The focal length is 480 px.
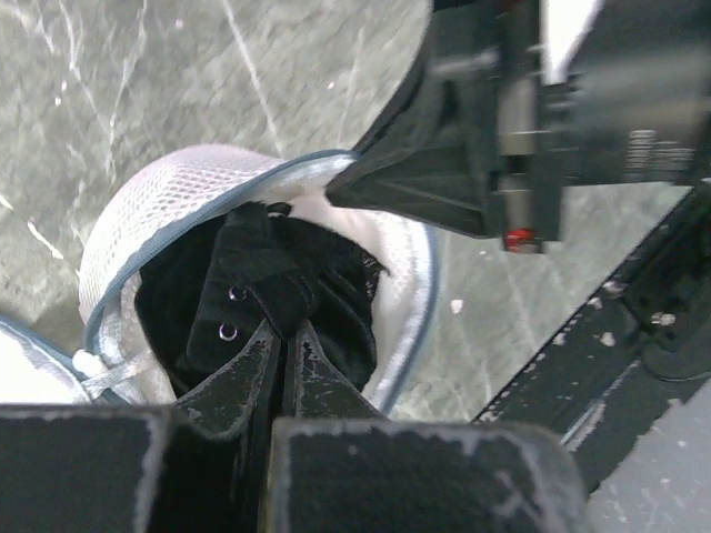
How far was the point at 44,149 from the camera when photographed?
0.947 ft

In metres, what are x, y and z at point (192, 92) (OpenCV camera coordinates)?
(-0.108, -0.116, 0.310)

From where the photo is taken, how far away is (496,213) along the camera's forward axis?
0.179 metres

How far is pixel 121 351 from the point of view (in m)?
0.182

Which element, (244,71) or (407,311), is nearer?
(407,311)

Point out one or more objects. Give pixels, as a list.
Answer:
- black bra (286, 272)

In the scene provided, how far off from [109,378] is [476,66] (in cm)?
16.8

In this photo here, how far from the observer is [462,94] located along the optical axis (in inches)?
5.24

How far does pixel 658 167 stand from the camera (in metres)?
0.146

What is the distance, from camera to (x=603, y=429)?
39.1 centimetres

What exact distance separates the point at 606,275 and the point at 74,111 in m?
0.402

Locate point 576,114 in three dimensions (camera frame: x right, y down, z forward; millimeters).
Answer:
(60, -41, 137)

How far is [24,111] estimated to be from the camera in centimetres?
28.5

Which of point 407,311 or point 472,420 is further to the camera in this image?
point 472,420

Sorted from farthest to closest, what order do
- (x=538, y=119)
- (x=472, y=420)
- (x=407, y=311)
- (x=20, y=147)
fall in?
(x=472, y=420)
(x=20, y=147)
(x=407, y=311)
(x=538, y=119)

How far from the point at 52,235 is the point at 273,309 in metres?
0.234

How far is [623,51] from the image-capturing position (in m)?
0.133

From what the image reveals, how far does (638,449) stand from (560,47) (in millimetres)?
382
